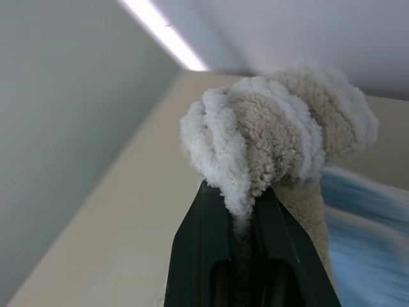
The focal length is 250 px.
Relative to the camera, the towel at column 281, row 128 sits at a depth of 8 cm.
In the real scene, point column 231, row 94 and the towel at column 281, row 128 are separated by 2 cm, point to point.
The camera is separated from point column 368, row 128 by 8 cm.
